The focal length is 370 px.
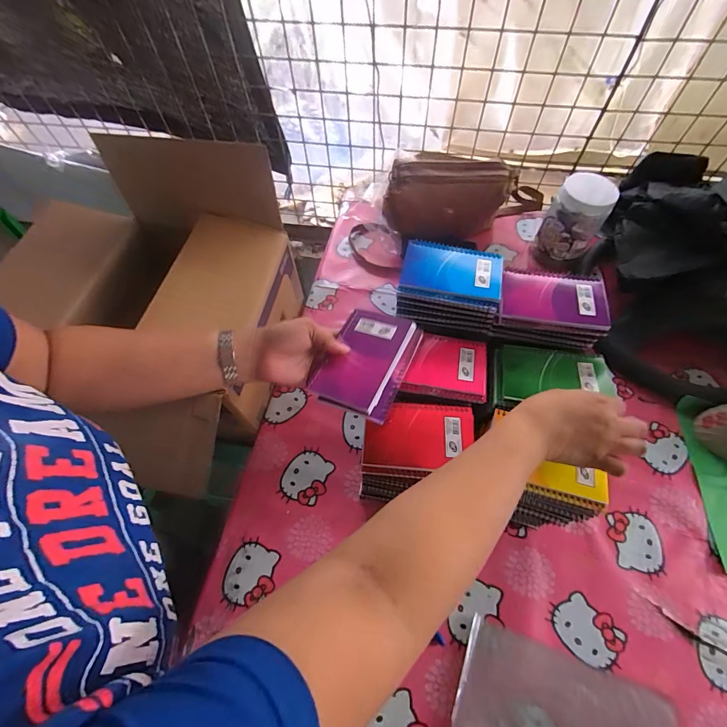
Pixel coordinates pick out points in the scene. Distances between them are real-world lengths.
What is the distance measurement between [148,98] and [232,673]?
3.539ft

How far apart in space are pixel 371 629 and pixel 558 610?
426mm

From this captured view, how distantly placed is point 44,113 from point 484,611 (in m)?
1.367

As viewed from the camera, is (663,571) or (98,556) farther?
(663,571)

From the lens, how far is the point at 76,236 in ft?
2.196

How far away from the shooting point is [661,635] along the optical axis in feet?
1.580

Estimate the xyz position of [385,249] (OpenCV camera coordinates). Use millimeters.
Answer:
(48, -253, 823)

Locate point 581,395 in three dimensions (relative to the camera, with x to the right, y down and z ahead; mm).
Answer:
(225, 33, 383)

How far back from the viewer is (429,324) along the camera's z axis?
531mm

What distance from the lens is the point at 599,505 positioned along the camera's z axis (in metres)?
0.410

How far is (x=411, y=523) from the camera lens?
287 millimetres

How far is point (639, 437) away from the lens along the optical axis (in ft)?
1.257

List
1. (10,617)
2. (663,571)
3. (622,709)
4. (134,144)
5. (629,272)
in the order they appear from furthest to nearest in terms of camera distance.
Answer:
(629,272), (134,144), (663,571), (622,709), (10,617)

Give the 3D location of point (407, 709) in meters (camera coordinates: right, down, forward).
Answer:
(0.054, 0.430, 0.460)

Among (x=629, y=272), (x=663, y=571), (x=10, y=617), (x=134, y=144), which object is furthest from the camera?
(x=629, y=272)

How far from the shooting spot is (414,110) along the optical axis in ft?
2.513

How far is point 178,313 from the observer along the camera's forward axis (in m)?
0.529

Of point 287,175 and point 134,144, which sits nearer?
point 134,144

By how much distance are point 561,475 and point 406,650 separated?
0.283 metres

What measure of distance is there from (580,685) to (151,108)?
1.306 m

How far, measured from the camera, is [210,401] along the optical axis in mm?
492

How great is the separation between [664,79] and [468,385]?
0.680 metres

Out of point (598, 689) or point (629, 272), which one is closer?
point (598, 689)
